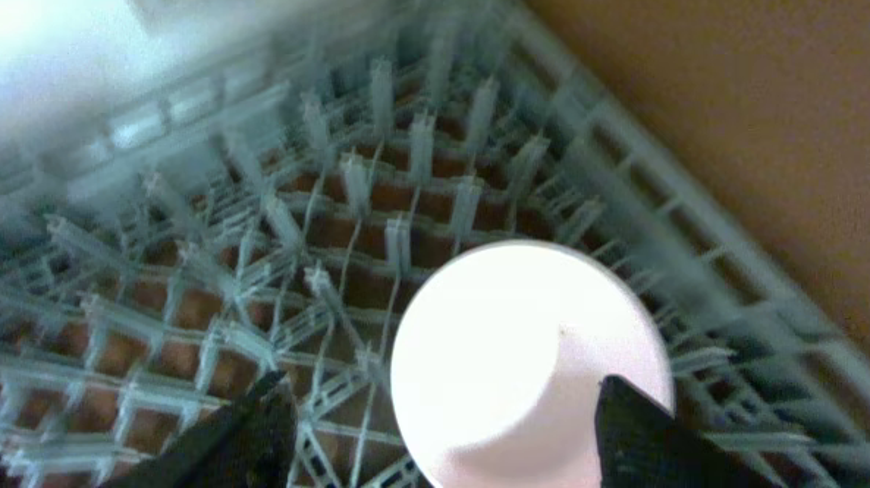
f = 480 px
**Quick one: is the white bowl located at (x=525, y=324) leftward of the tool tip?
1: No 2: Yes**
1

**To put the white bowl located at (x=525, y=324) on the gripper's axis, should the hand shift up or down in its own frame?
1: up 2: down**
2

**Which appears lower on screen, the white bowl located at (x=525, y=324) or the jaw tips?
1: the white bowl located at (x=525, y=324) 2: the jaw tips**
2

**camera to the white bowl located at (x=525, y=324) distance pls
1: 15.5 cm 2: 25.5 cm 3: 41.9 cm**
2

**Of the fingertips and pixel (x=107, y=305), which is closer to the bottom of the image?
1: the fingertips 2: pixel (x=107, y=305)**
1

